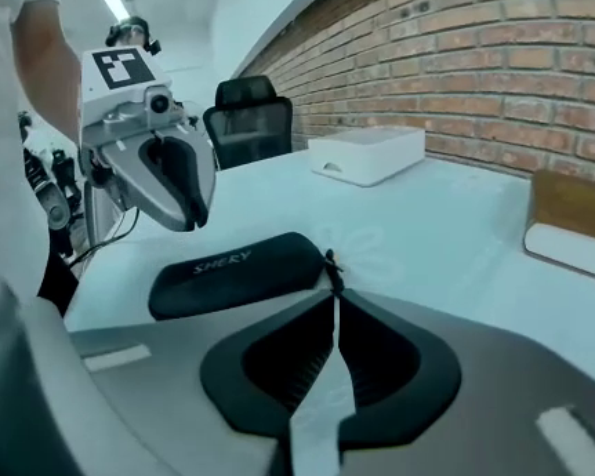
Taking depth into account, what's the distance between the spot at pixel (269,195) and the spot at pixel (171,181)? Answer: roughly 28.1 cm
Where along the depth axis is the case at (235,275), counting from the camera? (Use missing if it's out of view.) Answer: roughly 19.4 cm
Out of the spot at pixel (329,3) and the spot at pixel (410,273), which is closer in? Answer: the spot at pixel (410,273)
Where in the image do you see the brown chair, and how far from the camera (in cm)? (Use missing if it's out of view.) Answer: missing
